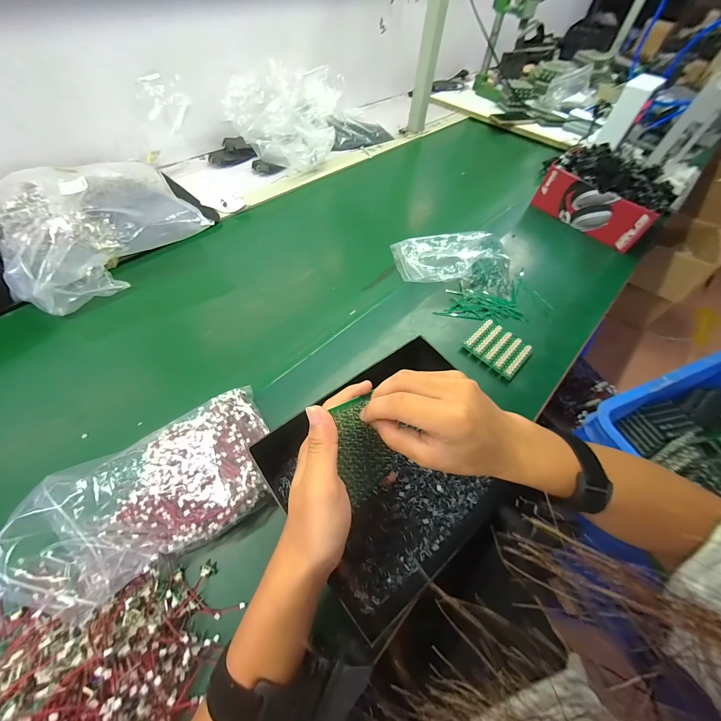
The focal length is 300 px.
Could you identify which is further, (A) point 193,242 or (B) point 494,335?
(A) point 193,242

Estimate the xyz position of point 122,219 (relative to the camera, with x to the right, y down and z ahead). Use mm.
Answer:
(-377, -223, 480)

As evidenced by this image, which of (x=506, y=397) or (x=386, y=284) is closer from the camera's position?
(x=506, y=397)

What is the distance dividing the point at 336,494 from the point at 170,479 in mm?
202

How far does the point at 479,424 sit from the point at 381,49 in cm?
136.6

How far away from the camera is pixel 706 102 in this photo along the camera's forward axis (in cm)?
68.7

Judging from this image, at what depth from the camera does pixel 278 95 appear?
0.781 meters

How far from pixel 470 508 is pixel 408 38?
4.831 feet

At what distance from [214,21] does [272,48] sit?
133 millimetres

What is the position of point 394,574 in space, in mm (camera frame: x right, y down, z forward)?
(32, 199, 282)

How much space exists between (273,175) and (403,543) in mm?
844

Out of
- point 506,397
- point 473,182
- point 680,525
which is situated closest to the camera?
point 680,525

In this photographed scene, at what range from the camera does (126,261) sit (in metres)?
0.531

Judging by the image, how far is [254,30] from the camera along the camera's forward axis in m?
0.749

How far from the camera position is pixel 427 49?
31.96 inches

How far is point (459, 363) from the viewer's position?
0.479m

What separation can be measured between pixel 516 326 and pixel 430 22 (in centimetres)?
84.8

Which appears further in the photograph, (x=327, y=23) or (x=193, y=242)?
(x=327, y=23)

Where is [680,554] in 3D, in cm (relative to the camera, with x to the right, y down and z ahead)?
(28.9, 17.5, 27.4)

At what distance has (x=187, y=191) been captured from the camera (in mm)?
702

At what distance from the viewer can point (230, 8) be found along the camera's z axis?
0.713 meters

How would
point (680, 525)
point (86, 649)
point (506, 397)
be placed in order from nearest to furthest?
point (86, 649)
point (680, 525)
point (506, 397)

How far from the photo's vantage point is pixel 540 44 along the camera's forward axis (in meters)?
1.404
